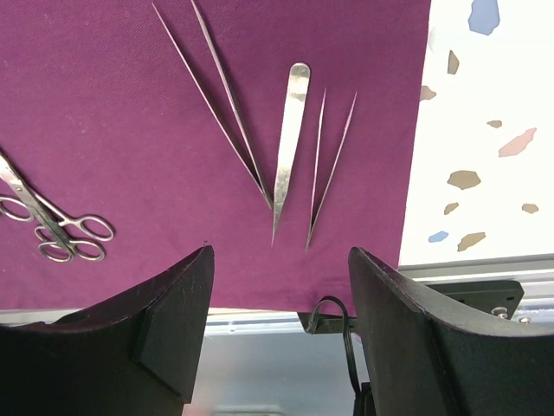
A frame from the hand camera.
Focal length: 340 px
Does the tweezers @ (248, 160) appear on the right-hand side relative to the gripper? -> No.
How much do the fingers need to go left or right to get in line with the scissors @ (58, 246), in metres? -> Left: 0.191 m.
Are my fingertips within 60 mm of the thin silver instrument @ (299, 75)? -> No.
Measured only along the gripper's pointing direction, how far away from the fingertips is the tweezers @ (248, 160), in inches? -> 3.0 in.
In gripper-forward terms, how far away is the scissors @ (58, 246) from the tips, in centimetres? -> 8.0 cm.
